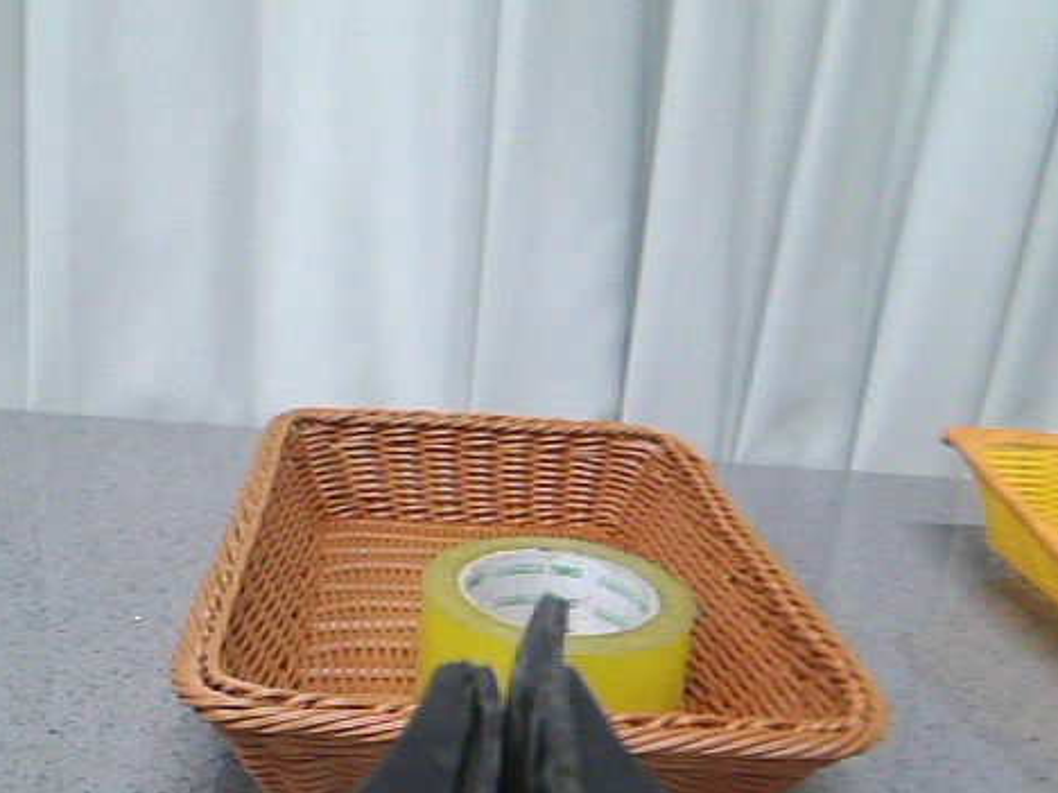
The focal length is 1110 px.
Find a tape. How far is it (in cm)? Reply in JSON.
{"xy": [629, 642], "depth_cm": 40.8}
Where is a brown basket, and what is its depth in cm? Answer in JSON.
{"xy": [301, 631], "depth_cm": 49.3}
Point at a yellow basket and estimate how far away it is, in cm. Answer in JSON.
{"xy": [1050, 486], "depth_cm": 71.6}
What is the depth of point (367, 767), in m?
0.355
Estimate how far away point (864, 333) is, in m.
0.846
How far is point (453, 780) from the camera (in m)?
0.090
